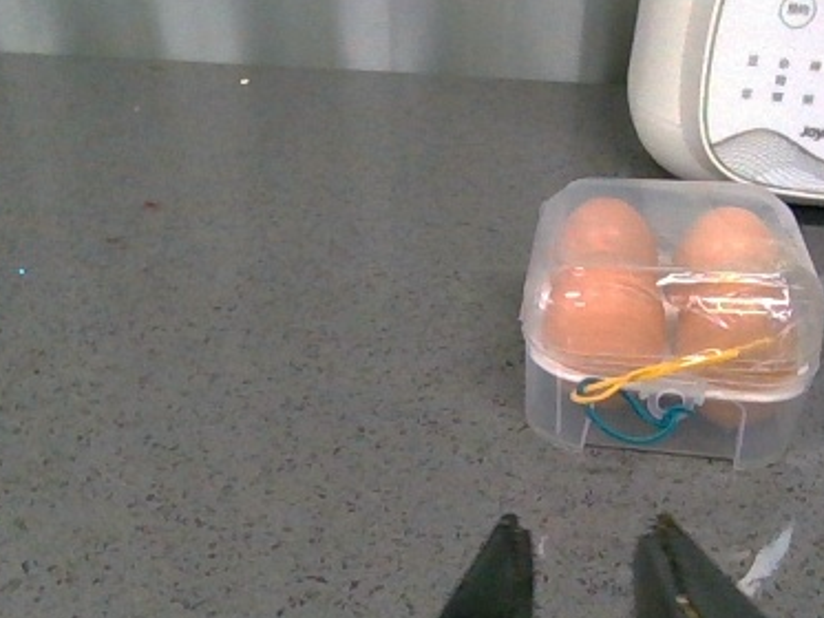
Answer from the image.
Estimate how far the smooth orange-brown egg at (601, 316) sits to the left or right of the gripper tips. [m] 0.026 right
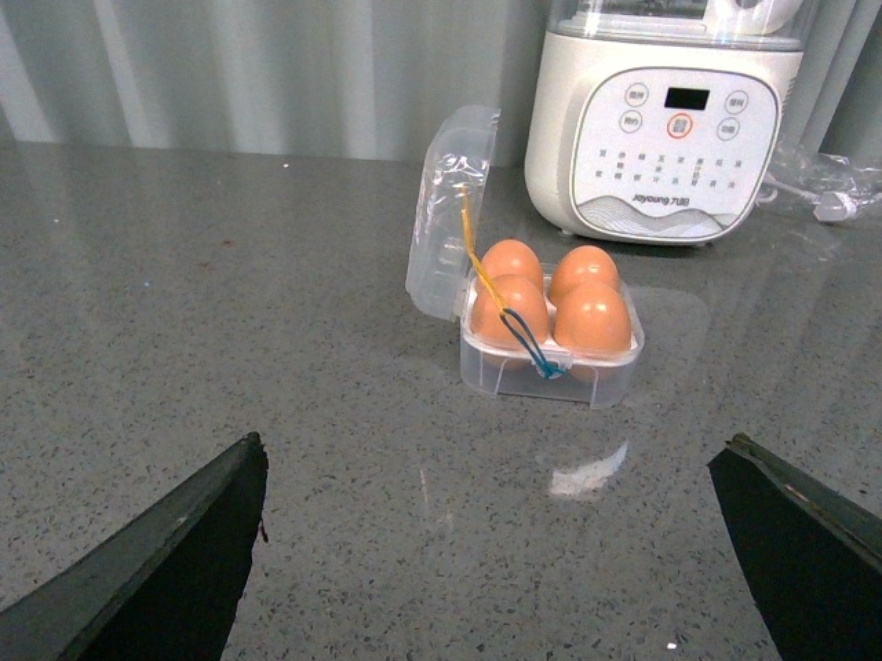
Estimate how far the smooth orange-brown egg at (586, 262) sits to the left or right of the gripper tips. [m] 0.079 right
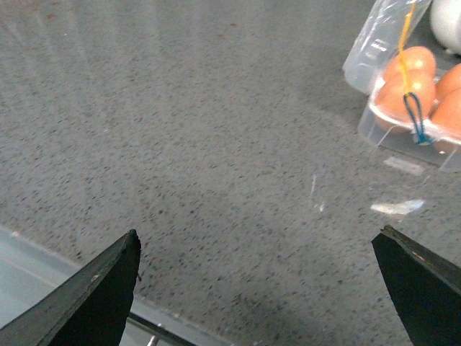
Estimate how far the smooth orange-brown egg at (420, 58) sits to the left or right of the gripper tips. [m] 0.157 right
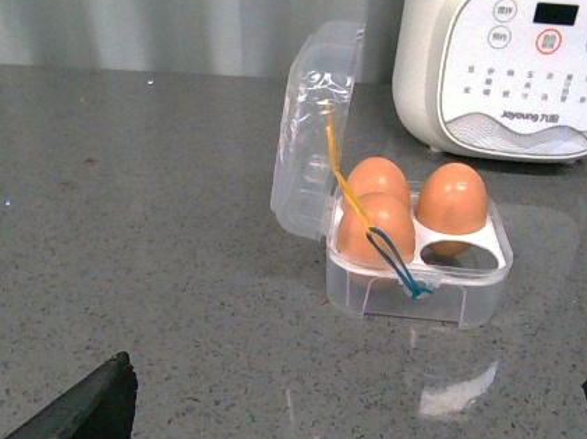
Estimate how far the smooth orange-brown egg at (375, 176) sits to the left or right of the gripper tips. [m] 0.028 right
